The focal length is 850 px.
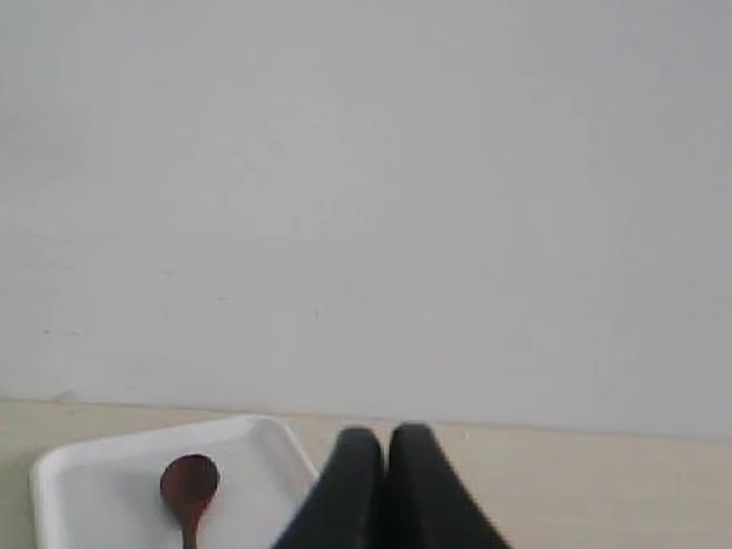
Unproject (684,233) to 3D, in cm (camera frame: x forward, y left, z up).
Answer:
(67.9, -25.7, 3.3)

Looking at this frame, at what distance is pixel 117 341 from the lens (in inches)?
28.50

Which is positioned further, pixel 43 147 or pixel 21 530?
pixel 43 147

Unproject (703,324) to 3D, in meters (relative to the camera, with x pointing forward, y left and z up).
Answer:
(0.713, -0.285, -0.042)

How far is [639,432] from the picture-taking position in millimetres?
760

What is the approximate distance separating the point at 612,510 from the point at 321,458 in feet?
0.763

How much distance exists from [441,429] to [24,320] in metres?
0.365

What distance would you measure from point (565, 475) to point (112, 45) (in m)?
0.488

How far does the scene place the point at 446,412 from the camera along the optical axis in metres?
0.752

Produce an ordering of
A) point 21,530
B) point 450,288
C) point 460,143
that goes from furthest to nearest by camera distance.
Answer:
point 450,288 > point 460,143 > point 21,530

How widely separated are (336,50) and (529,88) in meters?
0.147

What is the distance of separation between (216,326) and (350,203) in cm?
15.8

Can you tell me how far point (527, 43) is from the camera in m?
0.617

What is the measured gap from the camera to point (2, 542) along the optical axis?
58.0 centimetres

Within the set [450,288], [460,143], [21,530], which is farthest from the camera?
[450,288]

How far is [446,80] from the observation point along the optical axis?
24.79 inches

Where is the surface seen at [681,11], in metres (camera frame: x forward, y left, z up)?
(0.604, -0.226, 0.189)

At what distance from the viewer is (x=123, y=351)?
727 millimetres

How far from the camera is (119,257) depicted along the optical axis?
2.278 ft

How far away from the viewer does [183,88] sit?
638mm

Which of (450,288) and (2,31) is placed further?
(450,288)

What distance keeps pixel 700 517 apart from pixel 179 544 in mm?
393

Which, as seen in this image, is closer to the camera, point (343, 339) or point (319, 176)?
point (319, 176)
